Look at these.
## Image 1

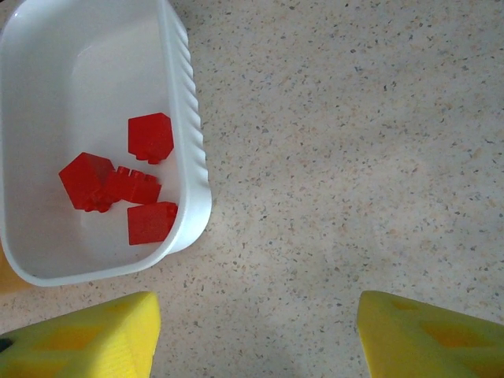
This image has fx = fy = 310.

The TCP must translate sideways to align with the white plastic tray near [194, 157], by 1.7 inches to the left.
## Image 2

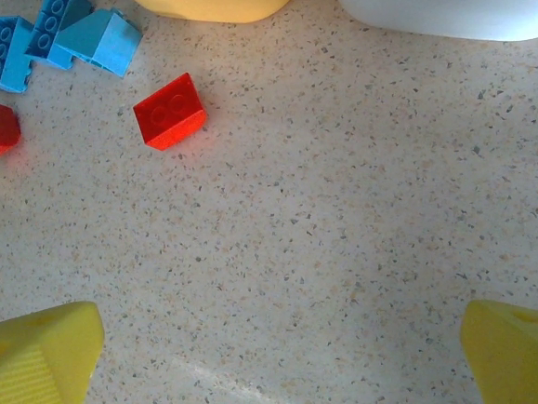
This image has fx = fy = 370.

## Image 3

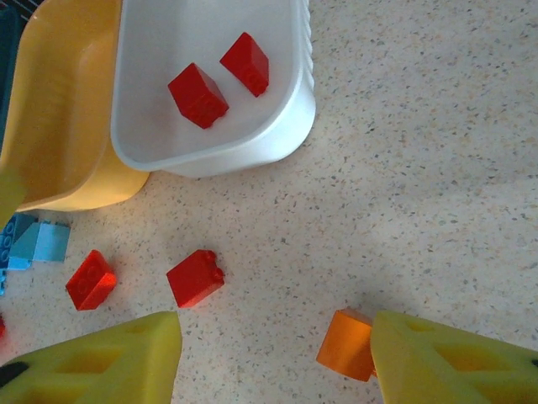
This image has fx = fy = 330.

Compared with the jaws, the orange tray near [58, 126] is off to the left.
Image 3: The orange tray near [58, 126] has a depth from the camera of 15.1 inches.
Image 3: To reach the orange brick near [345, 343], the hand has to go right.
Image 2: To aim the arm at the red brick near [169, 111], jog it 2.9 inches to the left and 0.3 inches up.
